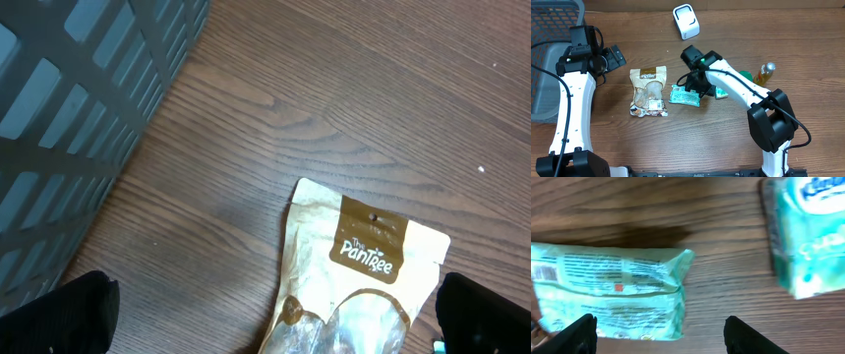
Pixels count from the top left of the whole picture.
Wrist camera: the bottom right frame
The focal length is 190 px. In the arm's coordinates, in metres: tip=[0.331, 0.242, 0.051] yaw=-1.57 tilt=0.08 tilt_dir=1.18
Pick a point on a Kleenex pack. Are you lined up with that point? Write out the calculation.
Kleenex pack: at (814, 228)
Spot straight below the gripper: (668, 289)
Offset right in the picture ~ 0.078 m
Offset up in the picture ~ 0.044 m
Picture right, in the arm's axes = (cos(yaw), sin(yaw)) = (cos(-1.57), sin(-1.57)) = (0.001, -1.000)
Picture up, in the arm's axes = (-sin(yaw), cos(yaw)) = (1.000, 0.001)
Move = offset right * picture right + offset up * picture up = 0.078 * (0.001, -1.000) + 0.044 * (1.000, 0.001) = (0.044, -0.078) m
Goal = tip + move = (0.331, 0.242) + (0.044, -0.078) = (0.375, 0.164) m
Length of the move = sqrt(0.044**2 + (-0.078)**2) = 0.090 m
Lined up (within 0.02 m)? 0.090 >= 0.02, so no
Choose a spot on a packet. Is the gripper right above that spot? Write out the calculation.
Packet: at (606, 289)
Spot straight below the gripper: (668, 289)
Offset right in the picture ~ -0.043 m
Offset up in the picture ~ -0.002 m
Picture right, in the arm's axes = (cos(yaw), sin(yaw)) = (cos(-1.57), sin(-1.57)) = (0.001, -1.000)
Picture up, in the arm's axes = (-sin(yaw), cos(yaw)) = (1.000, 0.001)
Move = offset right * picture right + offset up * picture up = -0.043 * (0.001, -1.000) + (-0.002) * (1.000, 0.001) = (-0.002, 0.043) m
Goal = tip + move = (0.331, 0.242) + (-0.002, 0.043) = (0.329, 0.285) m
Length of the move = sqrt((-0.002)**2 + 0.043**2) = 0.043 m
Lined up (within 0.02 m)? 0.043 >= 0.02, so no
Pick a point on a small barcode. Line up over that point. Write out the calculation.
Small barcode: at (544, 273)
Spot straight below the gripper: (668, 289)
Offset right in the picture ~ -0.090 m
Offset up in the picture ~ 0.004 m
Picture right, in the arm's axes = (cos(yaw), sin(yaw)) = (cos(-1.57), sin(-1.57)) = (0.001, -1.000)
Picture up, in the arm's axes = (-sin(yaw), cos(yaw)) = (1.000, 0.001)
Move = offset right * picture right + offset up * picture up = -0.090 * (0.001, -1.000) + 0.004 * (1.000, 0.001) = (0.004, 0.090) m
Goal = tip + move = (0.331, 0.242) + (0.004, 0.090) = (0.335, 0.332) m
Length of the move = sqrt(0.004**2 + 0.090**2) = 0.090 m
Lined up already (within 0.02 m)? 0.090 >= 0.02, so no
